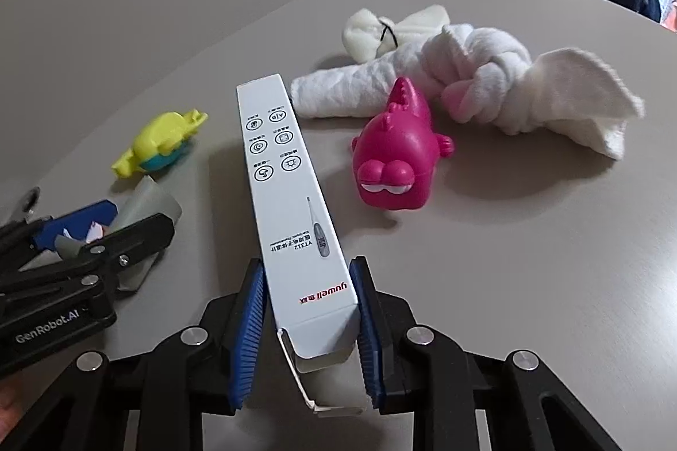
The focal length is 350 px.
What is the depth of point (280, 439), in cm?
10.9
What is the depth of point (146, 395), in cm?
5.5
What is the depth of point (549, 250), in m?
0.122
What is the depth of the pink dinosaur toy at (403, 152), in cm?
14.6
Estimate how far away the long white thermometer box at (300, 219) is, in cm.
12.3
